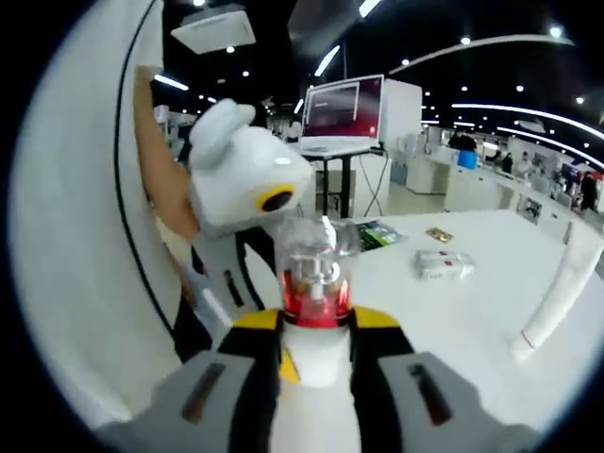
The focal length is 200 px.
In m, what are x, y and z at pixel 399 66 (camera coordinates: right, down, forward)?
(1.861, -3.408, 3.060)

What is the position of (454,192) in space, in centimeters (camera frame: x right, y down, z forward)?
(206.5, -41.8, 238.9)

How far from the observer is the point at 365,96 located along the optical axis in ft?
1.75

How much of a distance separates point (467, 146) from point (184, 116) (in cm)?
724.3

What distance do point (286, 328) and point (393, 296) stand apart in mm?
212

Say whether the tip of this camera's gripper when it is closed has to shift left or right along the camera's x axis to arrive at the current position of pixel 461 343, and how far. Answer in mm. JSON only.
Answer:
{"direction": "right", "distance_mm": 172}

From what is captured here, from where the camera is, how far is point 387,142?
4198mm

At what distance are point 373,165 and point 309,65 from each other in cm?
330.6

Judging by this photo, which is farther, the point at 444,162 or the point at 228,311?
the point at 444,162

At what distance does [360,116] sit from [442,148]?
3.17 meters

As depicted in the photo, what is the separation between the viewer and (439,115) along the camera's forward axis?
4180mm

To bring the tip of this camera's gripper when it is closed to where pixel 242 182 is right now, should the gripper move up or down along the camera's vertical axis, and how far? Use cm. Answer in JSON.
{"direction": "up", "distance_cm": 7.6}

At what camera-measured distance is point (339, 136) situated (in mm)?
630

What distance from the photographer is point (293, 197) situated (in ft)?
0.42

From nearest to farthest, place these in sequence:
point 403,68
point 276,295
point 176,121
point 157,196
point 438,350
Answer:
point 157,196, point 438,350, point 276,295, point 403,68, point 176,121

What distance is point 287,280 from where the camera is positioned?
99 mm

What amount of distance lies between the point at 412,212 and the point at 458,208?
756 millimetres

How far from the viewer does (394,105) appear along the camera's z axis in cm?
381.5

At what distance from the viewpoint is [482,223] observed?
0.49 metres

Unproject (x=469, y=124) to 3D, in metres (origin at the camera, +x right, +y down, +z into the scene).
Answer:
(4.670, -2.940, 4.066)

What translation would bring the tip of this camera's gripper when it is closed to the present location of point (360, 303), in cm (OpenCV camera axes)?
(5.1, 5.8, 12.4)

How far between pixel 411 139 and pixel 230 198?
14.086 ft

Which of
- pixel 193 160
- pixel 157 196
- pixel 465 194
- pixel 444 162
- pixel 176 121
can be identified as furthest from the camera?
pixel 176 121

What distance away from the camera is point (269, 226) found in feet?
0.53

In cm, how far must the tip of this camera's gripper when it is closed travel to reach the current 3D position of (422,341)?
15.8

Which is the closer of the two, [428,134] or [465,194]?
[465,194]

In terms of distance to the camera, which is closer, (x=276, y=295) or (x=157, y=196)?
(x=157, y=196)
